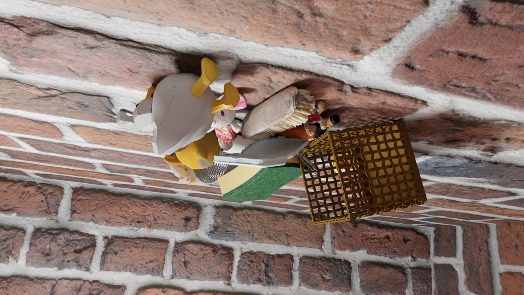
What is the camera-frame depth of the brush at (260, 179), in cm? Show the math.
Opposite edges: (220, 187), (301, 174)
Actual span parallel to the image plane ≈ 26.3 cm
Span in the image = √((301 − 220)² + (187 − 174)²) = 82 px
Focal length ≈ 380 px
Distance = focal length × actual span ÷ span in the image = 380 × 26.3 ÷ 82 = 121.9 cm
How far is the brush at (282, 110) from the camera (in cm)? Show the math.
Opposite edges: (241, 131), (315, 101)
Actual span parallel to the image plane ≈ 19.4 cm
Span in the image = √((315 − 241)² + (131 − 101)²) = 80 px
Distance = focal length × actual span ÷ span in the image = 380 × 19.4 ÷ 80 = 92.1 cm
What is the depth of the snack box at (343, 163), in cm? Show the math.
Opposite edges: (332, 165), (353, 160)
Actual span parallel to the image plane ≈ 7.6 cm
Span in the image = √((353 − 332)² + (165 − 160)²) = 22 px
Distance = focal length × actual span ÷ span in the image = 380 × 7.6 ÷ 22 = 131.3 cm
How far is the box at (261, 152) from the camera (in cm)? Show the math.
Opposite edges: (214, 156), (306, 145)
Actual span parallel to the image plane ≈ 24.4 cm
Span in the image = √((306 − 214)² + (156 − 145)²) = 93 px
Distance = focal length × actual span ÷ span in the image = 380 × 24.4 ÷ 93 = 99.7 cm
